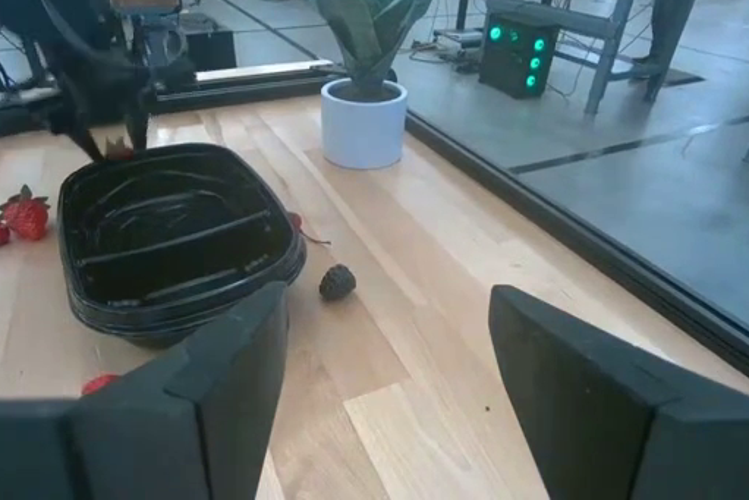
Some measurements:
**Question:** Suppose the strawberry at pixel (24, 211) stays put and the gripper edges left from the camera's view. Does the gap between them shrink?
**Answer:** Yes

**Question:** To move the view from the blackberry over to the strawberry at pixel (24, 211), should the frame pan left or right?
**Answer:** Left

